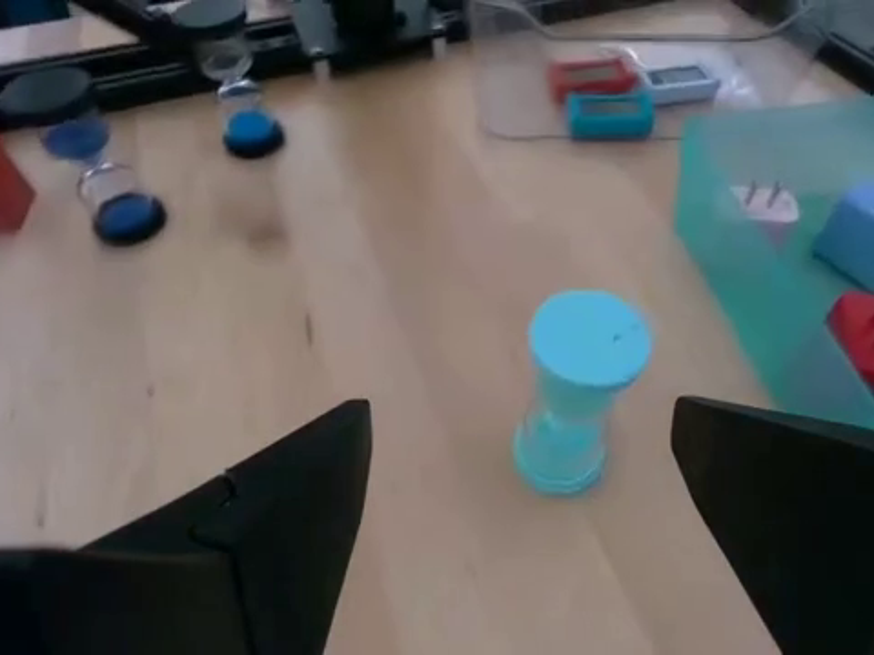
Q1. Suppose a toy car drives from the black round cap at (46, 97) straight to the photo's left side. Does it have to cross the middle of the photo?
A1. no

Q2. Which side edge of the image does the red plug block at (867, 324) manage to be nearer to than the black round cap at (46, 97), right or left?
A2. right

Q3. To get the red plug block at (867, 324) centred in the shot as soon as possible, should the camera turn right or left?
A3. right

